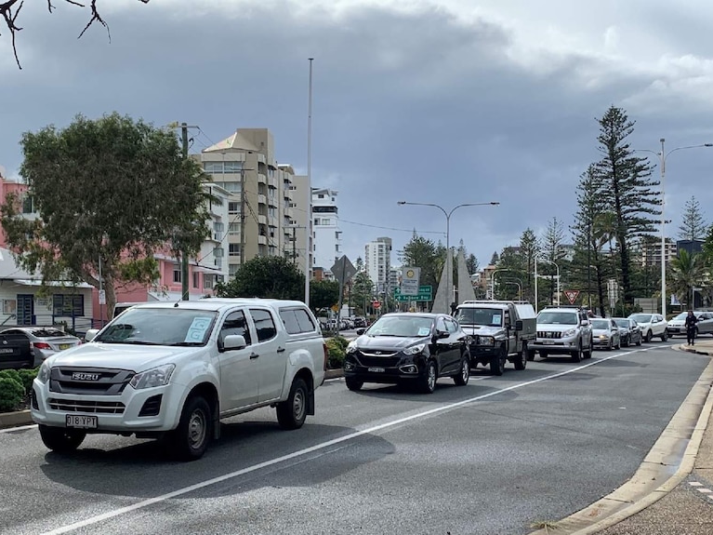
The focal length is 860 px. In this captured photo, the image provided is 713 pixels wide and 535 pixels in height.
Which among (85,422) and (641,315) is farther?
(641,315)

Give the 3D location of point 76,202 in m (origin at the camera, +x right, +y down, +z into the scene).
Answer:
(-12.34, -2.87, 38.05)

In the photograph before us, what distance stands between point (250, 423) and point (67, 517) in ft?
20.3

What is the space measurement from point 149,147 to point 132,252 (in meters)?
5.26

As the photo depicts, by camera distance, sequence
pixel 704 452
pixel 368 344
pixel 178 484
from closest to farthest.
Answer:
pixel 178 484
pixel 704 452
pixel 368 344

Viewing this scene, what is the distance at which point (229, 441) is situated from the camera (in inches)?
443

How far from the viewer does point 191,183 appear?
39.8 meters

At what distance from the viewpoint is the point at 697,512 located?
7.24 metres

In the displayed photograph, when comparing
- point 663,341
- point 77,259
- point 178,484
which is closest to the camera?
point 178,484

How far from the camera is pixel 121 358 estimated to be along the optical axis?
933 centimetres

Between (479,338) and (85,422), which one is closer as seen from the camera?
(85,422)

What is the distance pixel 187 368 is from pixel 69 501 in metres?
2.29

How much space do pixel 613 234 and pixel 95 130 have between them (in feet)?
163

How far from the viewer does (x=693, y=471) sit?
30.3 ft

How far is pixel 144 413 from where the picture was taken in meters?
9.03

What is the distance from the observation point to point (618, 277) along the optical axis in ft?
257

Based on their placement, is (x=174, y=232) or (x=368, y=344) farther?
(x=174, y=232)

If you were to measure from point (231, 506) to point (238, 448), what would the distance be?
10.9ft

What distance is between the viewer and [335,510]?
291 inches

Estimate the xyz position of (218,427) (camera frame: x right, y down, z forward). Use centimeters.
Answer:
(-163, 189, 1018)

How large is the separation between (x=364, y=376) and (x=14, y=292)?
141 ft

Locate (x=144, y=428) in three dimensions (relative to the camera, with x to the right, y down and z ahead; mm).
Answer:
(-2220, 1685, 9026)

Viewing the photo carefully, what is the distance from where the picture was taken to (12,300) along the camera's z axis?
54.7 metres
